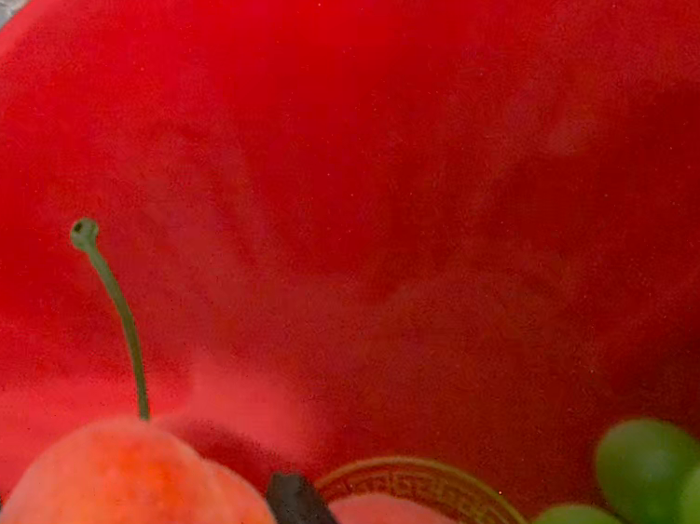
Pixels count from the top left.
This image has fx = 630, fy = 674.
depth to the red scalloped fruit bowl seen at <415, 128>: 0.12 meters
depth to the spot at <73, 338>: 0.12 meters
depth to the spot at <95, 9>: 0.09 meters
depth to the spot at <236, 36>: 0.10 meters
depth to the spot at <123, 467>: 0.08 meters
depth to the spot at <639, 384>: 0.15 meters
